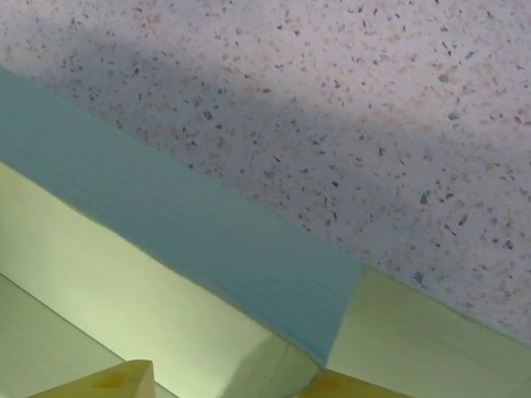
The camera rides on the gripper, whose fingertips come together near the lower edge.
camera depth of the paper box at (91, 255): 15.2 centimetres
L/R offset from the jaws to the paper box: Left: 4.3 centimetres
